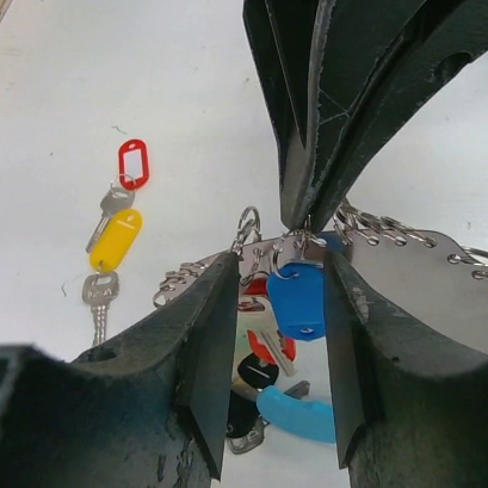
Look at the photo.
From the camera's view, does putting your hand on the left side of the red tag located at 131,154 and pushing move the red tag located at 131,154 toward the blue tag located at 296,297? yes
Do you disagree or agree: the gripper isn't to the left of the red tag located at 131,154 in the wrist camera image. agree
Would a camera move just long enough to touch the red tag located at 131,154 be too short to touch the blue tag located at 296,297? no
